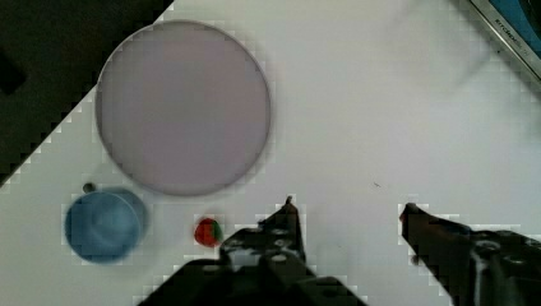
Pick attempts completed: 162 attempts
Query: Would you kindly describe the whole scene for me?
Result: A white surface is seen from above, with a round, pale mauve plate, a blue cup and a small red item with a bit of green on it. Dark gripper fingers reach in from the bottom and right edges. A dark area fills the upper left corner, and part of a blue object with a pale edge shows at the upper right.
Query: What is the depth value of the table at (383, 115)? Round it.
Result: 23 inches
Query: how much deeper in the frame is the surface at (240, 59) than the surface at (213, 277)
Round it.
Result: 18 inches
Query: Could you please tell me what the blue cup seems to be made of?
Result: It appears to be made of plastic, though I can't be certain from the photo.
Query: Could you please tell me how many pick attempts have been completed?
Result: 162 pick attempts have been completed.
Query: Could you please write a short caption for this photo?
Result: A robot gripper hovers over a white table with a plate, a cup and a small strawberry-like item.
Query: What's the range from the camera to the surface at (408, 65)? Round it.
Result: 23 inches
